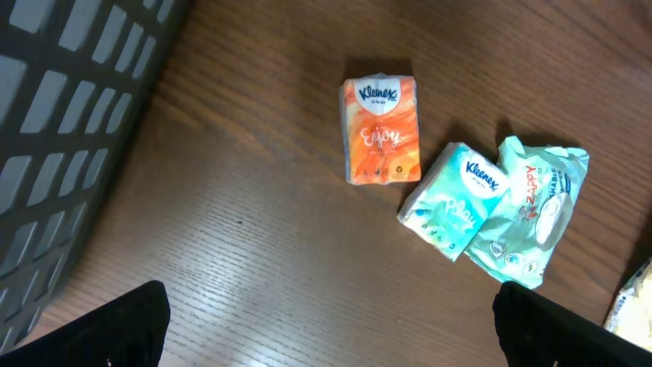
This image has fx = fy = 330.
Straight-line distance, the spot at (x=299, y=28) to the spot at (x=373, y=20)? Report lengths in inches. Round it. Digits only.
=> 2
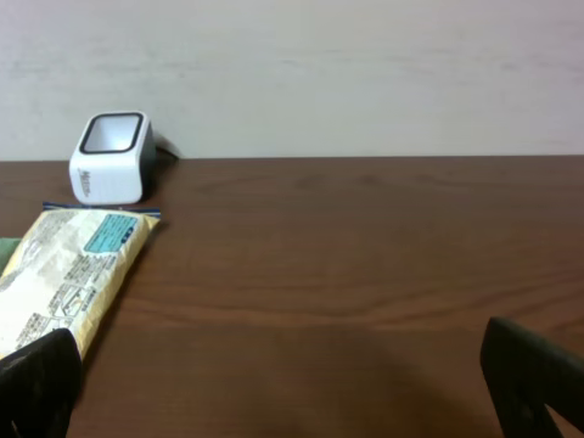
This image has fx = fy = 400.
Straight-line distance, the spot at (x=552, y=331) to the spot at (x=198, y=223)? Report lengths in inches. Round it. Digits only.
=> 14
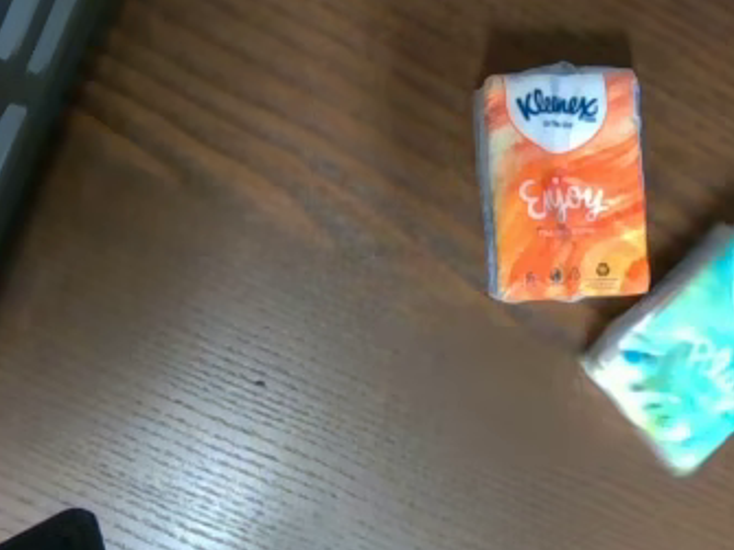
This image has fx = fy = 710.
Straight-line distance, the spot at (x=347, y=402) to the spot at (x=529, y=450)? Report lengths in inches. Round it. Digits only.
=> 3
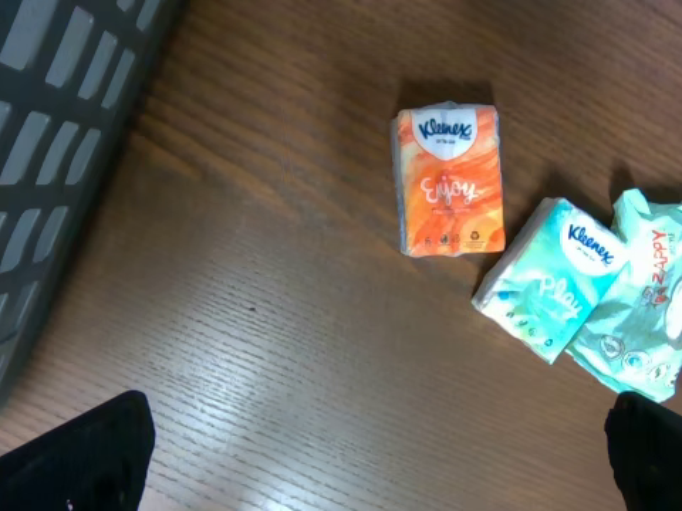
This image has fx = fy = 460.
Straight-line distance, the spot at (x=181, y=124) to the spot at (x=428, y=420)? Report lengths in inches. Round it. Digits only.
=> 9
